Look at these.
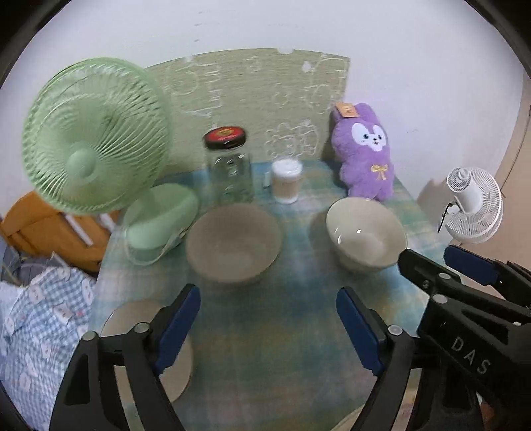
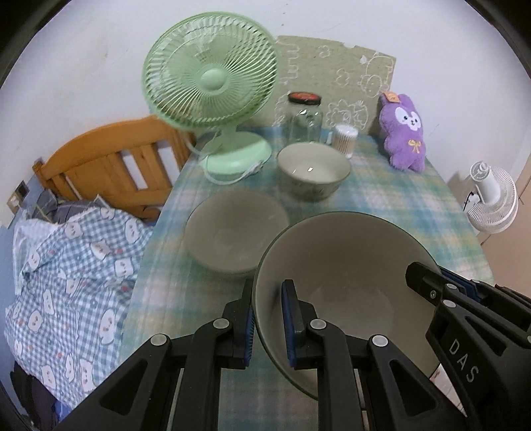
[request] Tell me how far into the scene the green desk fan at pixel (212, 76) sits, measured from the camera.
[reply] The green desk fan at pixel (212, 76) sits about 21cm away.
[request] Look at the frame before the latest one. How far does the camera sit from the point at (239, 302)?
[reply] 27cm.
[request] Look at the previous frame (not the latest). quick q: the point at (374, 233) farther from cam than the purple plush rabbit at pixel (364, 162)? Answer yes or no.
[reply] No.
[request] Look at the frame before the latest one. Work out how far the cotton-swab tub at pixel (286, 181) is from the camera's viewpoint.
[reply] Its depth is about 35cm.
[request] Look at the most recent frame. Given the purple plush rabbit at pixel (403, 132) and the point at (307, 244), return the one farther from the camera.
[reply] The purple plush rabbit at pixel (403, 132) lies farther out.
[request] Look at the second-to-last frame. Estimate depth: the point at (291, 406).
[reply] The point at (291, 406) sits about 17cm away.
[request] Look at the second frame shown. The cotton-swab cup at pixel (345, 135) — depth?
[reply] It's roughly 39cm from the lens.
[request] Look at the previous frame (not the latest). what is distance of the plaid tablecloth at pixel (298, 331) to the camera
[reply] It's about 24cm away.
